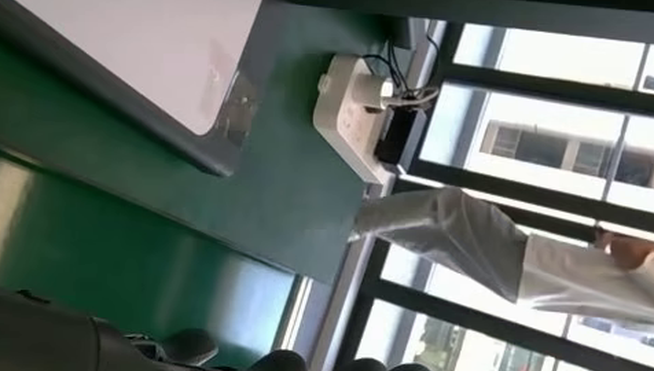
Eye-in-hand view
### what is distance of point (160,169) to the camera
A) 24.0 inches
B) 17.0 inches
B)

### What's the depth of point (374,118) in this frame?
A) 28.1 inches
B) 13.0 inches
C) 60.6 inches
A)

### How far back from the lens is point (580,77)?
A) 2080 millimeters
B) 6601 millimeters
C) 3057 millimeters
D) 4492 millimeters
C)

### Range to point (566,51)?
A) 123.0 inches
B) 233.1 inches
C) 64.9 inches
A)

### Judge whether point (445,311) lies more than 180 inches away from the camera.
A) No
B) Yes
A)

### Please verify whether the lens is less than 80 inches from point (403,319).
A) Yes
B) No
B)

